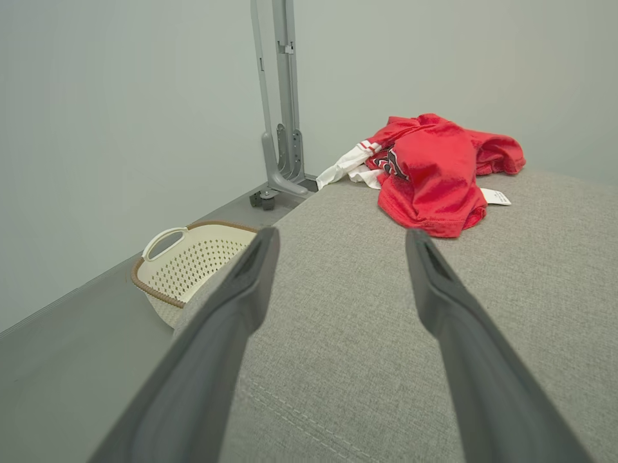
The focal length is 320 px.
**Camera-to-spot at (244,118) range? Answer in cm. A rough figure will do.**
90 cm

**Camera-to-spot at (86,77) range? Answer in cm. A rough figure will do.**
59 cm

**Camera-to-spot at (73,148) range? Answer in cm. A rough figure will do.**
61 cm

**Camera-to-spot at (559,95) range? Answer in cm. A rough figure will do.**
61 cm

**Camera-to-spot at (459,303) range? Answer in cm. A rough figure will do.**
7 cm

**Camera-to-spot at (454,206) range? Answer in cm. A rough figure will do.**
32 cm

